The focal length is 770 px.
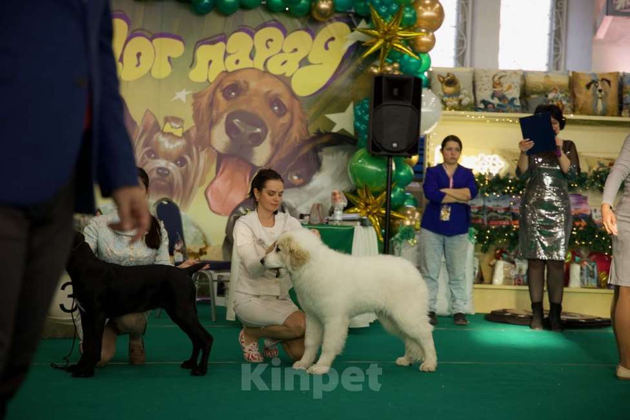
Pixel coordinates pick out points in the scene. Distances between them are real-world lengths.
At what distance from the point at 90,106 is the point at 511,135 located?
24.4 feet

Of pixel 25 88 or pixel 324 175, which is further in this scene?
pixel 324 175

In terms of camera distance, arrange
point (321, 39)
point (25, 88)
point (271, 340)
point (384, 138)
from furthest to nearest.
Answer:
point (321, 39)
point (384, 138)
point (271, 340)
point (25, 88)

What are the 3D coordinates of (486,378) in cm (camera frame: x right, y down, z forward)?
(97, 96, 436)

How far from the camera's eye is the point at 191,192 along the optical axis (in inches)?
338

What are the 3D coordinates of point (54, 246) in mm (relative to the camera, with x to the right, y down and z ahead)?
(-507, 72, 1496)

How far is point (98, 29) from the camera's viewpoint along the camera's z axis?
1545mm

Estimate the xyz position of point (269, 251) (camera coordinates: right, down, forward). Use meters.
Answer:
(-0.25, 0.23, 4.23)

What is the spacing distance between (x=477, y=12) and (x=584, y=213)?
178 inches

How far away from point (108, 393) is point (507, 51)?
962 centimetres

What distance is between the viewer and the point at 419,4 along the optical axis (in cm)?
788

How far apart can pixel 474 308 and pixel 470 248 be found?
80 cm

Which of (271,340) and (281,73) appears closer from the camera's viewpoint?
(271,340)

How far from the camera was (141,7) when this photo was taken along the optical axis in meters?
8.42

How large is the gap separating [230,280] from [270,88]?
3188 mm

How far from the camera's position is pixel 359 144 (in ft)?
27.2

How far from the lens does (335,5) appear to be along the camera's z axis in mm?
8328

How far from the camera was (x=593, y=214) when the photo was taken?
824cm

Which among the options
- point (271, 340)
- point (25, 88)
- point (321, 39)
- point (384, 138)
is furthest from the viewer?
point (321, 39)

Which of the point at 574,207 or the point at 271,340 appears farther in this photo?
the point at 574,207

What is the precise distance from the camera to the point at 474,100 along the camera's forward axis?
836cm

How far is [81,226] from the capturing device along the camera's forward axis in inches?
243

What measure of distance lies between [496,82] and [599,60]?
3.73 metres
